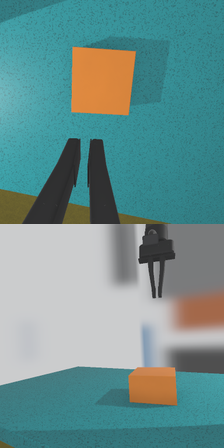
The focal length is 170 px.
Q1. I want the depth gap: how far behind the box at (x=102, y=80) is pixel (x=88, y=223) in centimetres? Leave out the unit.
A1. 133.0

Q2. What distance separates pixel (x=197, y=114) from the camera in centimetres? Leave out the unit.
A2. 44.6

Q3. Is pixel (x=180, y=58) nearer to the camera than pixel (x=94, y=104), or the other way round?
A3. pixel (x=94, y=104)

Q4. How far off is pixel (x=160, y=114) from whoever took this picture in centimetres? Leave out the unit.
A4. 43.7

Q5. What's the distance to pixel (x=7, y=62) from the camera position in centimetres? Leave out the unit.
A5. 36.9

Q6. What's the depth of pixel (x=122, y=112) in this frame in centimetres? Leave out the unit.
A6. 35.2

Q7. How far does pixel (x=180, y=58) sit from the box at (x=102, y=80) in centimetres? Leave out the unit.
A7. 20.0

